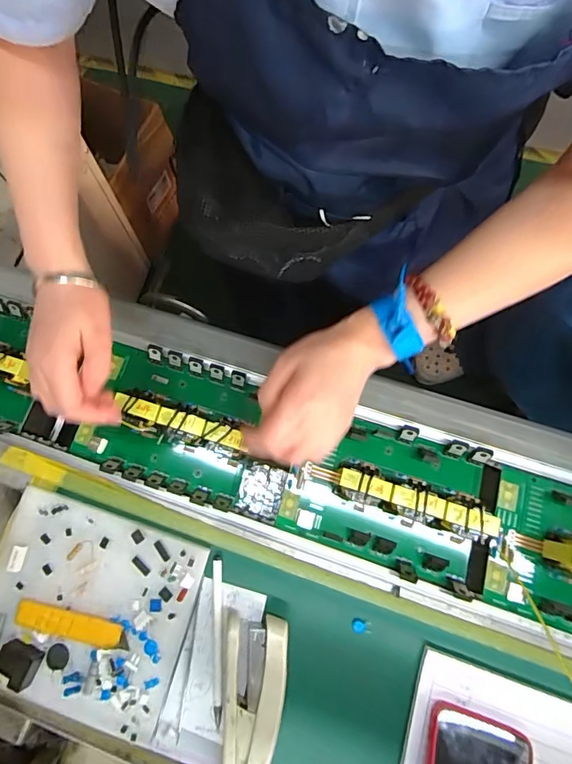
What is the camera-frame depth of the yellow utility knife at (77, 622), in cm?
40.6
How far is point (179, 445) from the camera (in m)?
0.43
